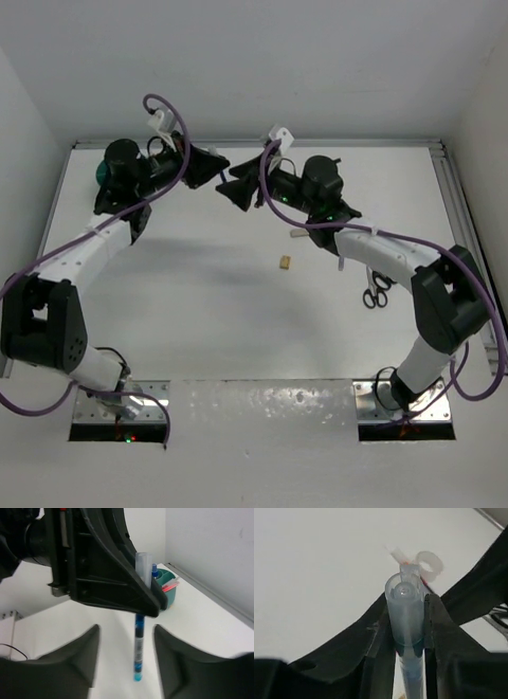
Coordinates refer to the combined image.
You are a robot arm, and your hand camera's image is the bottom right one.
The estimated distance from the spot at pixel (417, 543) to the pen at pixel (404, 612) is 54.5 centimetres.
In this image, the depth of the pen at pixel (404, 612) is roughly 10.0 centimetres.
The actual distance between the spot at pixel (436, 526) and the spot at pixel (358, 565) is close to 20.8 centimetres.
The real-world distance between the spot at pixel (455, 620) and the spot at pixel (388, 560) is approximately 41.8 centimetres.
The depth of the spot at pixel (358, 565) is 55.8 centimetres.
Along the camera's viewing axis, the spot at pixel (417, 543) is 63.0 centimetres out.
When the spot at pixel (487, 531) and the spot at pixel (388, 560) are compared by camera distance, the farther is the spot at pixel (487, 531).
Measured from the camera, the spot at pixel (447, 509) is 72.0 centimetres away.
